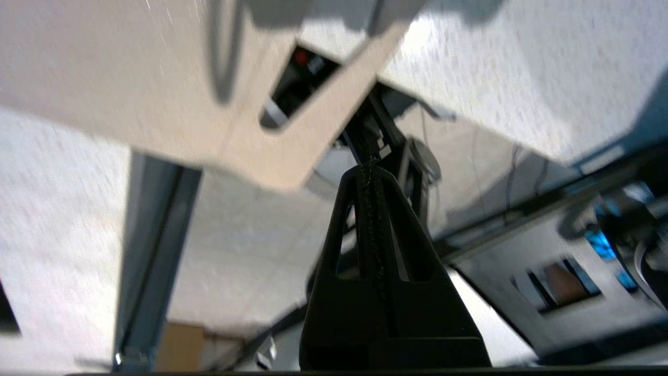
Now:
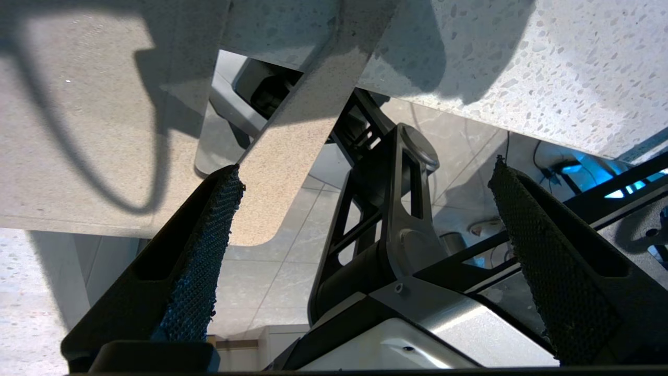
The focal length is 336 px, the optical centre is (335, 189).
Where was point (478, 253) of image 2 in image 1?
[458, 234]
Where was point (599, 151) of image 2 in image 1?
[556, 157]
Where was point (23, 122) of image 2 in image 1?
[160, 69]
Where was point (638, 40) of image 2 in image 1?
[574, 72]
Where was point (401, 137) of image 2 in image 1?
[409, 148]
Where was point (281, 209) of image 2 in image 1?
[310, 162]
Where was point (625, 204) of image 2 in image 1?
[570, 198]
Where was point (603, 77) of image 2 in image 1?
[552, 95]
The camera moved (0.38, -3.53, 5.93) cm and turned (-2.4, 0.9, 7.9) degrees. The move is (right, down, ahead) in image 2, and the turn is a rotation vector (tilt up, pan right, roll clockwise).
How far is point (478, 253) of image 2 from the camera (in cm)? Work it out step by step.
In image 1: (458, 234)
Lens distortion: small
Corrected for the turn = (458, 234) rotated by (2.4, -0.9, -7.9) degrees = (456, 203)
Shift in y = 203 - 253 = -50 px
Pixels from centre = 203 - 189 = 14 px
Depth = (focal length * move down - pixels from centre * move ahead) / shift = (336 * (-3.53) - 14 * 5.93) / (-50) = (-1186.08 - 83.02) / (-50) = -1269.1 / (-50) = 25.4 cm
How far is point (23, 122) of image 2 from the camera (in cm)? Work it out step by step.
In image 1: (160, 69)
Lens distortion: small
Corrected for the turn = (160, 69) rotated by (2.4, -0.9, -7.9) degrees = (134, 78)
Shift in x = 134 - 23 = 111 px
Pixels from centre = 134 - 335 = -201 px
Depth = (focal length * move right - pixels from centre * move ahead) / shift = (336 * 0.38 - (-201) * 5.93) / 111 = (127.68 - (-1191.93)) / 111 = 1319.61 / 111 = 11.9 cm
